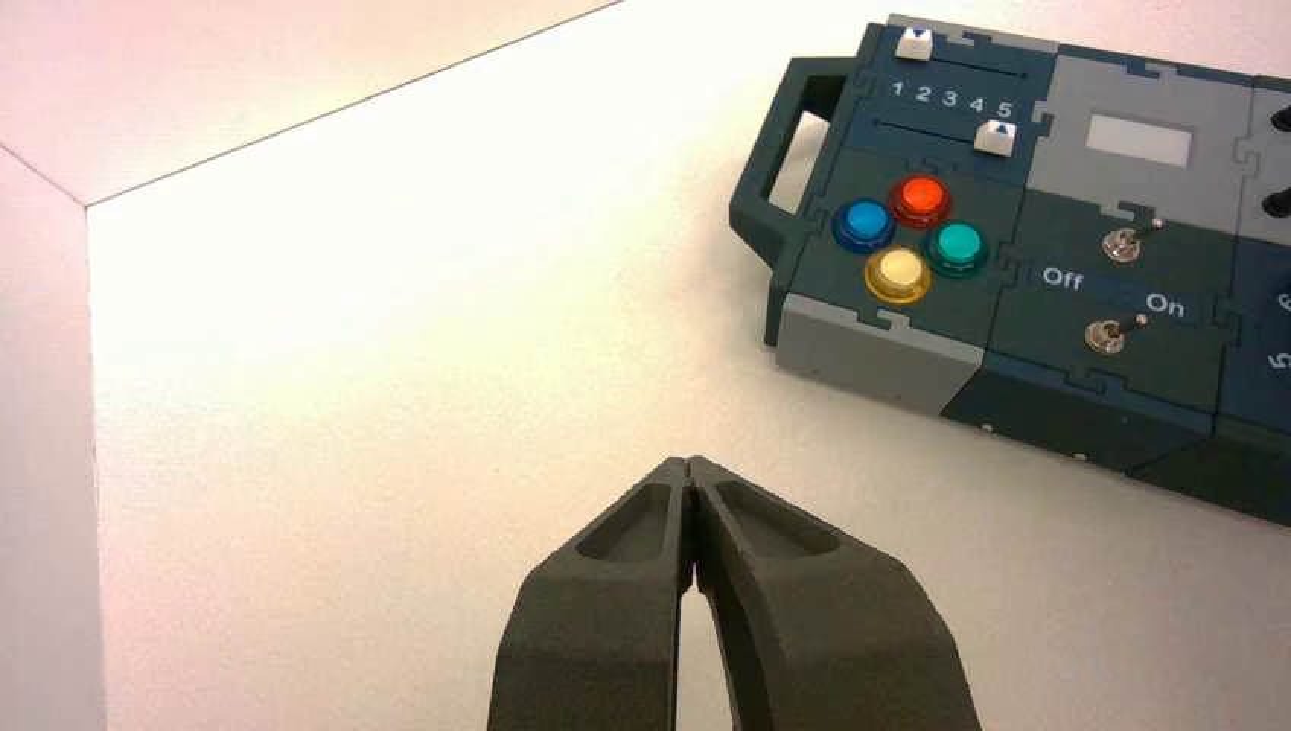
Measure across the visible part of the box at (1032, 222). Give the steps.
Real size ≈ 23.3 cm
Opposite edges: (998, 432), (1062, 44)
Apparent size = √((1062 − 998)² + (432 − 44)²) = 393 px
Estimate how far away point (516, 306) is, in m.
0.47
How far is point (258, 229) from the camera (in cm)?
52.5
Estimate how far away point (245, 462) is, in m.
0.45
